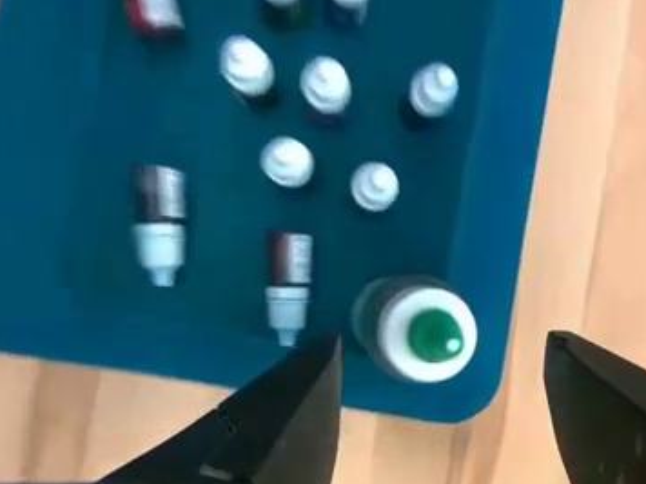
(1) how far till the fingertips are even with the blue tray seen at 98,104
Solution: 159 millimeters in the pointing direction.
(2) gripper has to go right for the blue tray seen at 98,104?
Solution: no
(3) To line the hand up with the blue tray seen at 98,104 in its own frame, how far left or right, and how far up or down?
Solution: It's 137 millimeters left and 32 millimeters up.
